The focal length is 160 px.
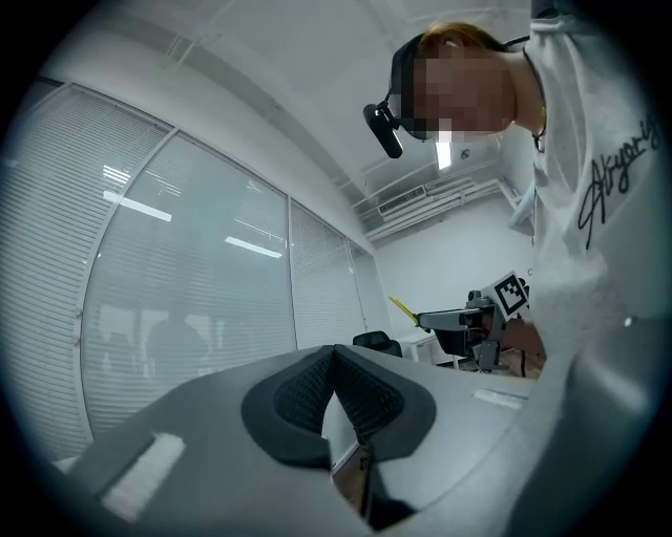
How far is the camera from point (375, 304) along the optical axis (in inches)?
93.81

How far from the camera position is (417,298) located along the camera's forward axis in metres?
2.679

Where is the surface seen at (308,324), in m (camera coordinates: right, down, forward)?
(-0.205, 0.411, 1.103)

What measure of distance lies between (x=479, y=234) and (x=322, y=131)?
3.178 meters

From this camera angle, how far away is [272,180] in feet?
4.241

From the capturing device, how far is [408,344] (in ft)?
6.683

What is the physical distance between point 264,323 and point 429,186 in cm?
324.4

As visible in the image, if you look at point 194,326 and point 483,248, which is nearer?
point 194,326

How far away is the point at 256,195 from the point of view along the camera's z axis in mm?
1091

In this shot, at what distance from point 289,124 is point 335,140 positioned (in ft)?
2.173

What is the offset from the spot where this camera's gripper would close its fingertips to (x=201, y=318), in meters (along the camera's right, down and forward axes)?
(-0.612, 0.171, 0.453)

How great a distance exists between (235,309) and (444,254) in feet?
10.617

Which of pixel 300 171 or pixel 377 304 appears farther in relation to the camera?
pixel 377 304

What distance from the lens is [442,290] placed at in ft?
8.238

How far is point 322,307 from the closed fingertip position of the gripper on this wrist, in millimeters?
1244

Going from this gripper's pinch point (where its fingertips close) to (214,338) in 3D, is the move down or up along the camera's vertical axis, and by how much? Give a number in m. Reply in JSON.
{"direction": "down", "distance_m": 0.267}

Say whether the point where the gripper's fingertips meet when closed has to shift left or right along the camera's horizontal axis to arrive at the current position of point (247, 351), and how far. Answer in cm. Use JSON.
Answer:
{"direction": "left", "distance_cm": 45.9}

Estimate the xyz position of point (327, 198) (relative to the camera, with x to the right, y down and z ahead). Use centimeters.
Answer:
(-13.9, -102.5, 221.6)

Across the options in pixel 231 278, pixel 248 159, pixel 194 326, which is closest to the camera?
pixel 194 326

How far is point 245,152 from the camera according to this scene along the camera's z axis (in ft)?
3.520

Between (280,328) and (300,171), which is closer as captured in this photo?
(280,328)

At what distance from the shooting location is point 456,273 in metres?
2.467

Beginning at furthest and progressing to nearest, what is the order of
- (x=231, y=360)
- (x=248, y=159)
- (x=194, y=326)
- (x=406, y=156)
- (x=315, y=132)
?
(x=406, y=156)
(x=315, y=132)
(x=248, y=159)
(x=231, y=360)
(x=194, y=326)

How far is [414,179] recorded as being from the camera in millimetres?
2594

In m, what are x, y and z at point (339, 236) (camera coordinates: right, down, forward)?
(0.044, -0.436, 2.145)

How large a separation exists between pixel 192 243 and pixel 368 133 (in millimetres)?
2414

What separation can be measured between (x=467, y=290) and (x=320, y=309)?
2.634m
